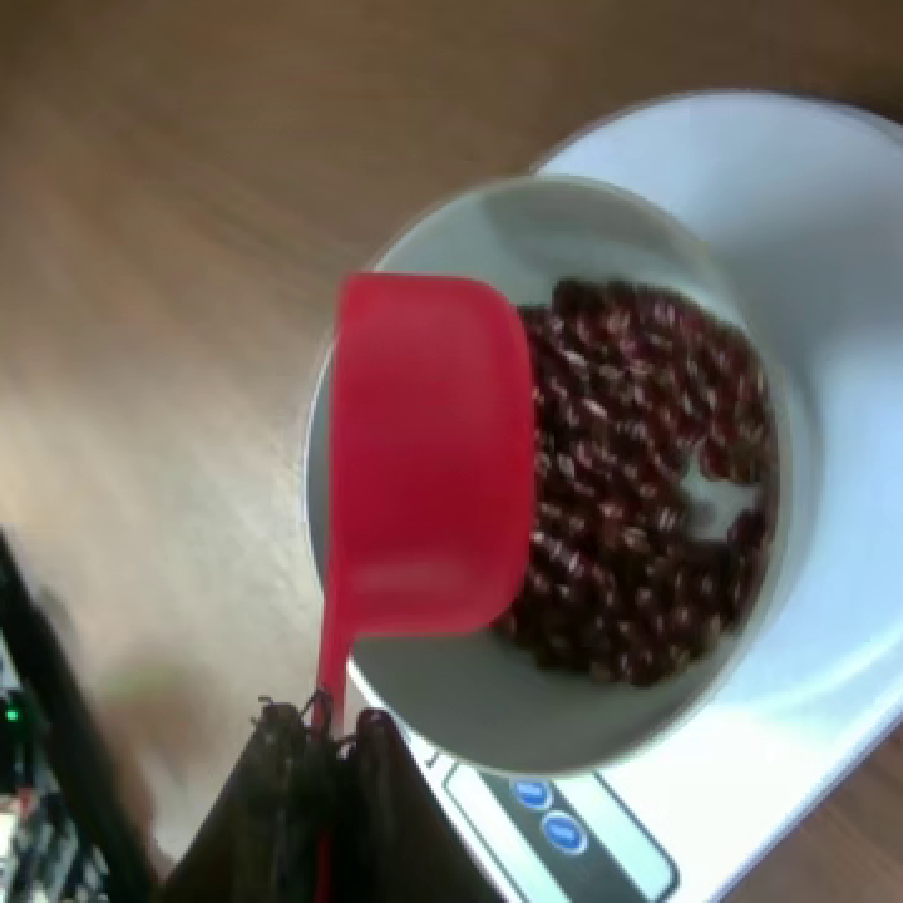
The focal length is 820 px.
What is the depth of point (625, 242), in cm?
17.2
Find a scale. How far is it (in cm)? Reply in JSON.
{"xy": [881, 254], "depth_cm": 15.4}
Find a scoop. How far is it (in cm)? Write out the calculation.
Pixel: (430, 435)
Opposite edges: (423, 632), (439, 276)
Span in pixels = √((439 - 423)² + (632 - 276)²) = 356 px
Real span ≈ 4.7 cm
Distance = focal length · real span / span in pixels = 820 · 4.7 / 356 = 10.8 cm
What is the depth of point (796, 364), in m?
0.164
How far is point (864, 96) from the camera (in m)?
0.193
